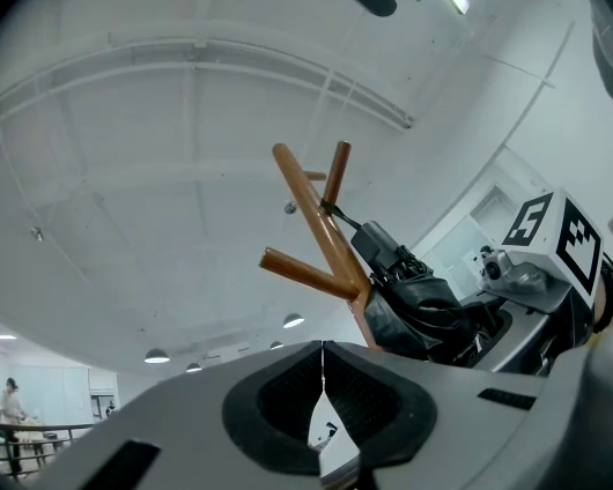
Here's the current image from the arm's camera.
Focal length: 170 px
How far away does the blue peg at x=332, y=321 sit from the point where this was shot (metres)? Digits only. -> Not in the image.
